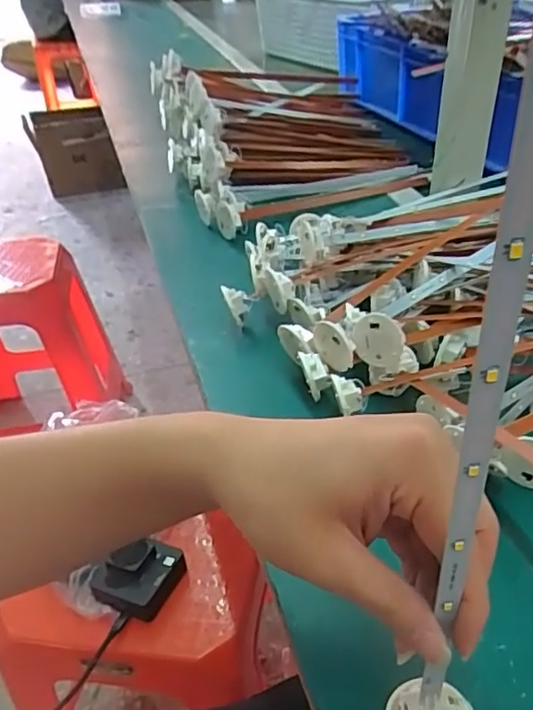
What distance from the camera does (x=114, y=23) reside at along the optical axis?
2.42 metres

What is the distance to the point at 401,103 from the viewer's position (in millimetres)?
1010

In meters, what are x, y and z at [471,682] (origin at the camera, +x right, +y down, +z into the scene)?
(0.099, 0.158, 0.260)

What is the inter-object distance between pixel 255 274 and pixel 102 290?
1.90 metres

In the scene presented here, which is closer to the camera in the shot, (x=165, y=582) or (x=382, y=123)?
(x=165, y=582)

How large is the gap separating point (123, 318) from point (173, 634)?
5.739ft

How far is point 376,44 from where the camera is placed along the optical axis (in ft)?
3.42

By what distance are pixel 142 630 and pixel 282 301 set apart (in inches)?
14.36

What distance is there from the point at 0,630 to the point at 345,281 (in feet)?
1.63

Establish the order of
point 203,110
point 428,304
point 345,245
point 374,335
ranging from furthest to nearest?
1. point 203,110
2. point 345,245
3. point 428,304
4. point 374,335

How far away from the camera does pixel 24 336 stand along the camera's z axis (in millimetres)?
2075

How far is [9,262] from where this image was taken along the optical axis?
149.9 cm

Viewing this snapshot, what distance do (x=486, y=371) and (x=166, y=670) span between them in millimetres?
573

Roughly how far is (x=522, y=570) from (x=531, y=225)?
0.25 m

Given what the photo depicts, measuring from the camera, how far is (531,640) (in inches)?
10.81

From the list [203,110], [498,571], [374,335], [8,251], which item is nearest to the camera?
[498,571]

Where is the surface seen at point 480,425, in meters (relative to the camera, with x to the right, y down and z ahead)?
(0.060, 0.020, 0.161)

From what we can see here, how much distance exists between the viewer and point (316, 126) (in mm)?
922

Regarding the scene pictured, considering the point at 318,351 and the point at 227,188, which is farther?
the point at 227,188

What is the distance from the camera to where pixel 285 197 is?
777mm

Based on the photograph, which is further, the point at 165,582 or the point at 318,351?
the point at 165,582

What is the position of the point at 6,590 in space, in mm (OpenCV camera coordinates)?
(-134, 122, 306)

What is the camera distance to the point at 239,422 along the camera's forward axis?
0.804 ft
